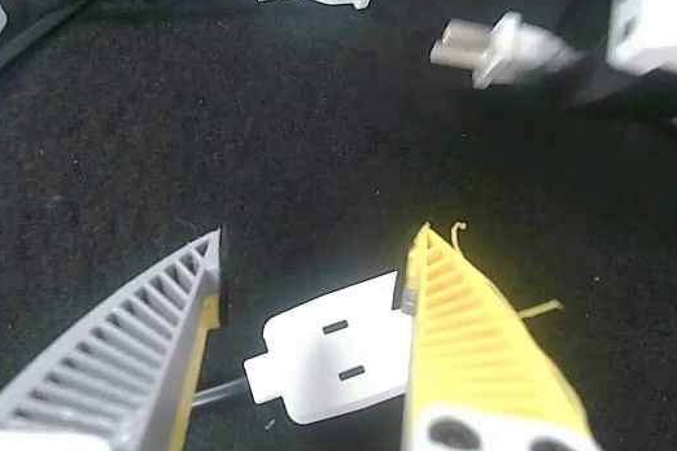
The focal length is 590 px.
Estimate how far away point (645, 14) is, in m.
0.116
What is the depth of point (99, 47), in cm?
19.4
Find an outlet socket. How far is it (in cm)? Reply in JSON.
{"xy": [328, 360], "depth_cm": 14.7}
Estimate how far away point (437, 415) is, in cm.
7.2
